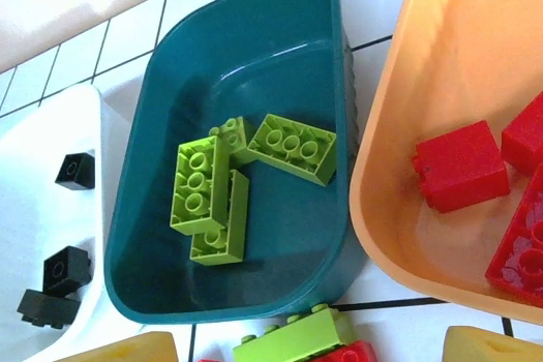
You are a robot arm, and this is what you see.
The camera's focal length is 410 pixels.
**If the left side of the image is trimmed away right up to the gripper, is the red lego @ (x=458, y=164) removed?**
no

**If the red lego @ (x=458, y=164) were nudged slightly rightward in the image, would it get farther sideways from the lime green brick @ (x=300, y=149)?**
yes

